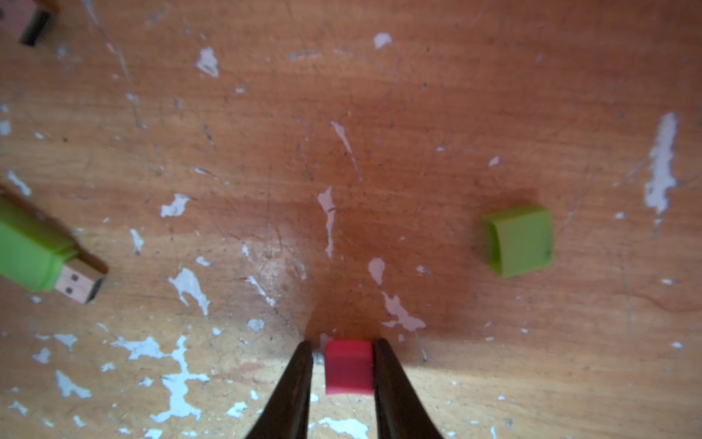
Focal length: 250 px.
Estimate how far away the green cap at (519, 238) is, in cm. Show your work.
Actual size ≈ 1.9 cm
Endpoints: (513, 208), (526, 273)
Apparent size = sqrt((526 - 513)^2 + (273 - 208)^2) = 66 px
Distance from the camera = focal length * actual size / apparent size = 250 * 1.9 / 66 = 7.2 cm
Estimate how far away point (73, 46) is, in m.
0.073
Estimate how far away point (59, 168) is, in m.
0.083
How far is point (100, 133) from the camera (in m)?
0.079
